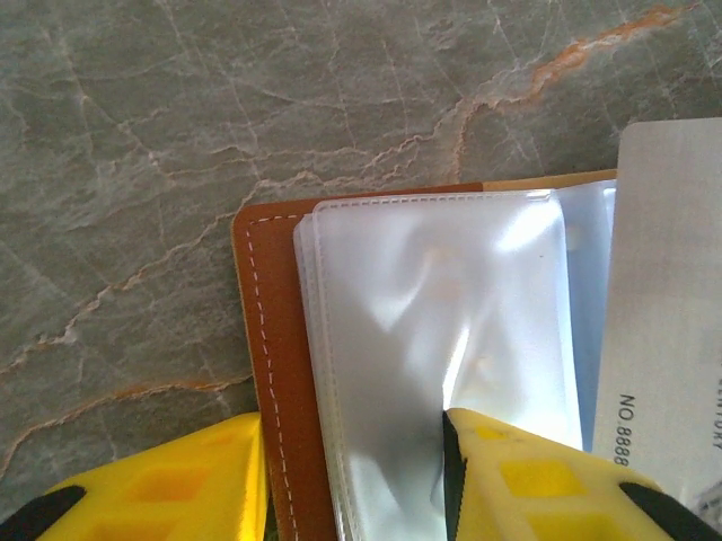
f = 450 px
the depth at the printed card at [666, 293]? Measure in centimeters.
about 8.9 centimeters
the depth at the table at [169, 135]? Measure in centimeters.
about 9.2 centimeters
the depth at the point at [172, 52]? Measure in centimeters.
about 9.2 centimeters
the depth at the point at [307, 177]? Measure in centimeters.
about 9.9 centimeters
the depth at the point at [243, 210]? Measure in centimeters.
about 9.5 centimeters
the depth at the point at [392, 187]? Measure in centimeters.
about 10.4 centimeters
